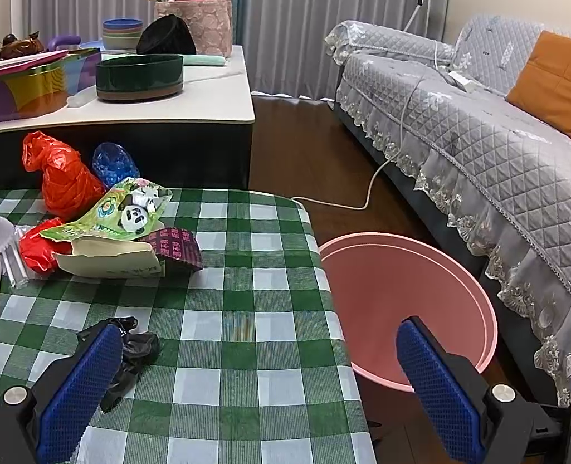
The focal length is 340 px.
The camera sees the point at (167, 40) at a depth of twenty-seven inches.
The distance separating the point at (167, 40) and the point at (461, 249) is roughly thirty-four inches.
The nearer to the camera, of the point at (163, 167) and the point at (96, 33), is the point at (163, 167).
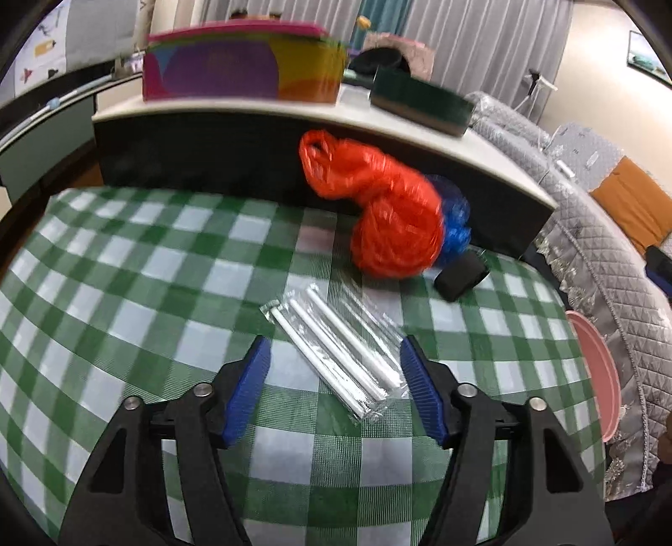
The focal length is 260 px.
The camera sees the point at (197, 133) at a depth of eight inches.
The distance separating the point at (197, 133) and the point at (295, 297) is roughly seven inches.
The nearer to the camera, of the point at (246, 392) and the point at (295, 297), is the point at (246, 392).
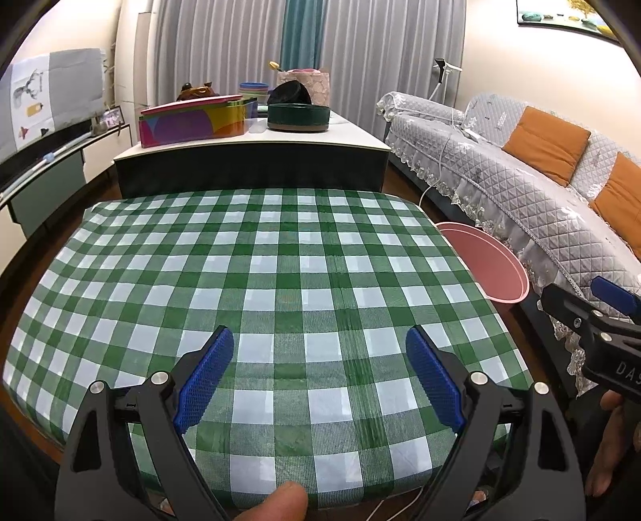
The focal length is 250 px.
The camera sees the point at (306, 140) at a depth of sixteen inches.
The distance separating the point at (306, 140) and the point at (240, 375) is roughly sixteen inches.
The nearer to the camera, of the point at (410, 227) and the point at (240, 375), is the point at (240, 375).
